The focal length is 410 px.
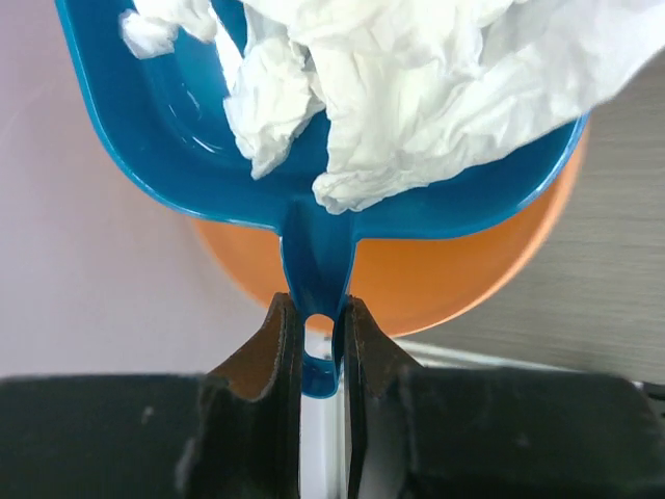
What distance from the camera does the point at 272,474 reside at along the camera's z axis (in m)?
0.068

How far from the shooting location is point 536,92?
84 mm

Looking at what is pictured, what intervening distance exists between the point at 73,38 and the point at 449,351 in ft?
1.521

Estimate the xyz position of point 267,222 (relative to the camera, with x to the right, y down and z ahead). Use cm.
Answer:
(-1.7, -0.8, 10.7)

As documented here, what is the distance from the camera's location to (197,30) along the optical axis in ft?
0.329

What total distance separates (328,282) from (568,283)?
1.221 feet

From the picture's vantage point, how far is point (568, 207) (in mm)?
396

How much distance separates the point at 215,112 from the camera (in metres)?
0.115

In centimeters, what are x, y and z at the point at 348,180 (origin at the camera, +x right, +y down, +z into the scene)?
(0.4, -1.8, 10.1)

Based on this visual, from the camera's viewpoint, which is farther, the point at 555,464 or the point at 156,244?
the point at 156,244

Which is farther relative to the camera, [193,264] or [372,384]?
[193,264]

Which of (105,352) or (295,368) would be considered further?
(105,352)

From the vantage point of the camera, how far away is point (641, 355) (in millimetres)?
395

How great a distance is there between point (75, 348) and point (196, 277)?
0.344 ft

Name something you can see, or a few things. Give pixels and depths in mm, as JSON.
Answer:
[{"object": "blue dustpan", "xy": [186, 155], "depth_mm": 116}, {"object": "orange bin", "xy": [437, 281], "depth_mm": 242}]

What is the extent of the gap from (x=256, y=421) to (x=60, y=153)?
0.238 m

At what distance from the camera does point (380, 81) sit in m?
0.087

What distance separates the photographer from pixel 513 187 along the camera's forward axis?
9.7 centimetres
